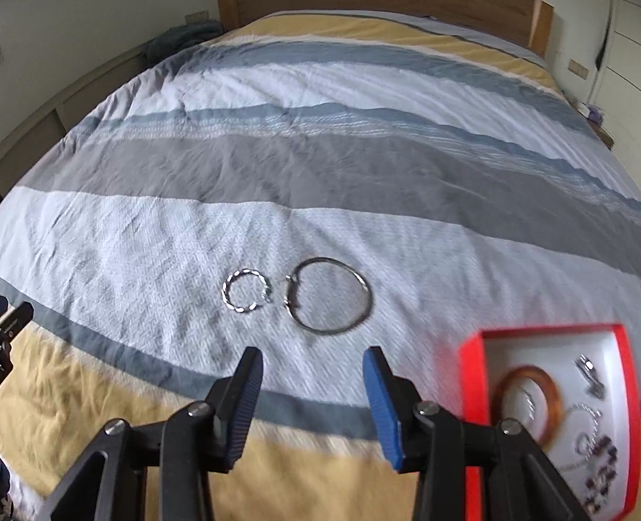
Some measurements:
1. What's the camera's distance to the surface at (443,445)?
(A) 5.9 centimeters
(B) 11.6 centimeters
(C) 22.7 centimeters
(A)
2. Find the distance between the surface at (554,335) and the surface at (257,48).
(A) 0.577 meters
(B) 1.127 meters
(B)
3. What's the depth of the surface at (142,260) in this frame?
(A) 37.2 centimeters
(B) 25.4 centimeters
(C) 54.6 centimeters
(B)
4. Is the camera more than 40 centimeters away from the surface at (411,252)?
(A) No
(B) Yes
(A)
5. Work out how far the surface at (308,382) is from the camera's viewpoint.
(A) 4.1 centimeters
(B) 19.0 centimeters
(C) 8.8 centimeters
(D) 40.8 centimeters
(B)
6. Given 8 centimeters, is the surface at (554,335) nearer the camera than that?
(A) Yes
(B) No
(B)
